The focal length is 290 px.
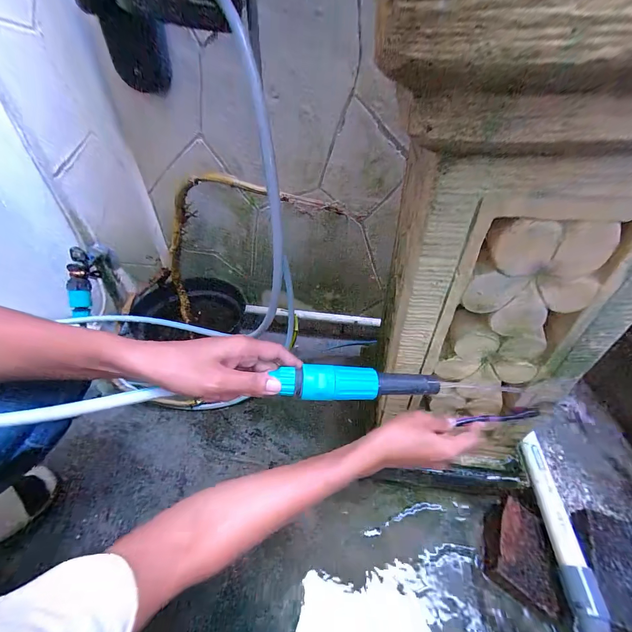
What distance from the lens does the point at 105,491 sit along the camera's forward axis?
515 millimetres

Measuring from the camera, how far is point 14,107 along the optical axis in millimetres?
533

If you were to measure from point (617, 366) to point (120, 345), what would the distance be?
79.2cm

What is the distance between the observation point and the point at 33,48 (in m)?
0.47

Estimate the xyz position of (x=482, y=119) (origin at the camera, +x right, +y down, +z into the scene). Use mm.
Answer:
(93, -109, 163)

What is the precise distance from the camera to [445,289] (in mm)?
272

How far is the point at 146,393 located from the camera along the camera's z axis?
0.26 metres

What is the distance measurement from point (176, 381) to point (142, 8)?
425 mm

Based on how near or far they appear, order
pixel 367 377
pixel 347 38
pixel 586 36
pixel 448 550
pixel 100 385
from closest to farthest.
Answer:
1. pixel 586 36
2. pixel 367 377
3. pixel 347 38
4. pixel 448 550
5. pixel 100 385

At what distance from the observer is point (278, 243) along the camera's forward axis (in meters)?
0.64

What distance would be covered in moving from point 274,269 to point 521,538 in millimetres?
641

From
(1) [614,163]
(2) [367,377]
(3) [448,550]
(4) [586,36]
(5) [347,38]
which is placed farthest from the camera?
(3) [448,550]

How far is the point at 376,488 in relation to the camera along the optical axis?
0.51m

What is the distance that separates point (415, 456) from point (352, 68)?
55.7 centimetres

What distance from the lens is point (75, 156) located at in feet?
1.91

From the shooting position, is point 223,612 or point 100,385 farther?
point 100,385

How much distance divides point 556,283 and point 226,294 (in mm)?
626

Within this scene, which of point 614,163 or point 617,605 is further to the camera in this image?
point 617,605

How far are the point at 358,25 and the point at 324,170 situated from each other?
21.5 centimetres

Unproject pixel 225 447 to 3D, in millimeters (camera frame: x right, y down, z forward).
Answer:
(-174, 255, 568)

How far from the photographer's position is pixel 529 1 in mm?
117

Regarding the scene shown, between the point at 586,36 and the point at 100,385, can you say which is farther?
the point at 100,385

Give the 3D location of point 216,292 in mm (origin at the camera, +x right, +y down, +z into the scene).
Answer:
(-241, -58, 711)
